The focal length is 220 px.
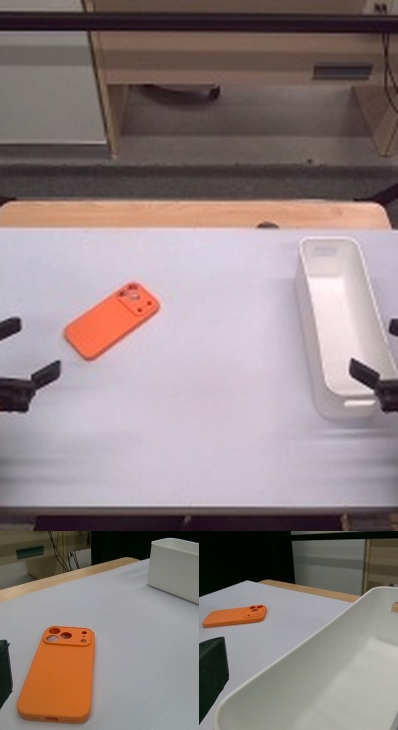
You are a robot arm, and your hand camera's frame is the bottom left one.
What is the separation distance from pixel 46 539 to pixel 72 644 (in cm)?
145.1

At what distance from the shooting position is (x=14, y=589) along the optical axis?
49.9 cm

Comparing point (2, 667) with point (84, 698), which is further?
point (84, 698)

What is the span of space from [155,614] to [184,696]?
0.185 metres

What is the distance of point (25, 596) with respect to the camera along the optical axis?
0.429 metres

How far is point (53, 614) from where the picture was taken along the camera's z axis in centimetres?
37.9

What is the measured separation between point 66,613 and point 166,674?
200 mm

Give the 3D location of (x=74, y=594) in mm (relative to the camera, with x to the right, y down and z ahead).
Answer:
(-52, -75, 452)

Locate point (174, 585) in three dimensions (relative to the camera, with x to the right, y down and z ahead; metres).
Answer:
(0.157, -0.094, 0.463)

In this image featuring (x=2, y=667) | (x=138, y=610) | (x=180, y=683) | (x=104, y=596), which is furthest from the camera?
(x=104, y=596)

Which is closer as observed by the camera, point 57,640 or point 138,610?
point 57,640

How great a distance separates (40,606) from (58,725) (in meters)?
0.246

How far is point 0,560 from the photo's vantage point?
1.374 metres

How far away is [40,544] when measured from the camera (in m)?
1.518

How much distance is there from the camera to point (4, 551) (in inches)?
53.86

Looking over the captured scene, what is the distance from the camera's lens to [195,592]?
1.432 feet

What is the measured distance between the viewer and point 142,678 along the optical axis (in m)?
0.269

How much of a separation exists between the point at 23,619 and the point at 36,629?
0.128ft

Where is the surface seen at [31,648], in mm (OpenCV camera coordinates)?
(-96, 25, 301)

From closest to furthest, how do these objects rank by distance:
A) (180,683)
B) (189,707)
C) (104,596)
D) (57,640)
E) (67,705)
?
(67,705), (189,707), (180,683), (57,640), (104,596)

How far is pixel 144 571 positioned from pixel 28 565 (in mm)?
1730

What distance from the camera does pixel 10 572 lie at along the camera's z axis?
83.17 inches

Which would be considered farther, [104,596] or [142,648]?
[104,596]
